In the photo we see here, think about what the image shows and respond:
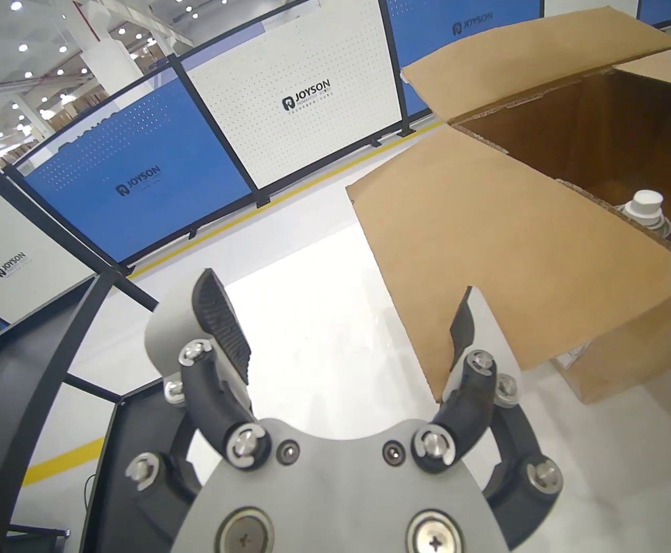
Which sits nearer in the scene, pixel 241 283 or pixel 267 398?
pixel 267 398

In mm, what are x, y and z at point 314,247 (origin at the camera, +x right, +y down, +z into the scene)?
(-50, -54, 459)

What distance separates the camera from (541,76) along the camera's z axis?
0.779ft

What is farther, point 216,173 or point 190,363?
point 216,173

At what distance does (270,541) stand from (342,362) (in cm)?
25.4

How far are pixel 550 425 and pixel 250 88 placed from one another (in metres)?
2.370

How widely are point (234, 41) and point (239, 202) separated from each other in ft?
3.859

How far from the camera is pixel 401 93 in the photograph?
83.36 inches

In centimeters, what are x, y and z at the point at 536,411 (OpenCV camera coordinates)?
(16.0, 11.2, 19.8)

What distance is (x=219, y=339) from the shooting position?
3.42 inches

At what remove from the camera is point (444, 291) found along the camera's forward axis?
142 mm

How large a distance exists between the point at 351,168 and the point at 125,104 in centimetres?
172.1

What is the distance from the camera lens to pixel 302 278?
1.362 feet

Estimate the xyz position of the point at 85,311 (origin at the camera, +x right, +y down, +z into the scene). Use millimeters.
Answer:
(-422, 57, 386)

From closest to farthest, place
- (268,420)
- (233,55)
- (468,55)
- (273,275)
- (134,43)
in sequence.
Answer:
(268,420) < (468,55) < (273,275) < (233,55) < (134,43)

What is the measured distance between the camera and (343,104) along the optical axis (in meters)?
2.049

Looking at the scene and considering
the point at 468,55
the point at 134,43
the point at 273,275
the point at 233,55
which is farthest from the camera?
the point at 134,43

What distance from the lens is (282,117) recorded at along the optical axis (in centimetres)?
198.1

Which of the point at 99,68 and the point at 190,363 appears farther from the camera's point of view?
the point at 99,68

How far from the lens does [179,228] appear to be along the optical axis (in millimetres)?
2287

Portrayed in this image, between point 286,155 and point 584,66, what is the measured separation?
224.4cm

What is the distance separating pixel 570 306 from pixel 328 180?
2.273 metres

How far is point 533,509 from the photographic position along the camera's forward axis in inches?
2.11
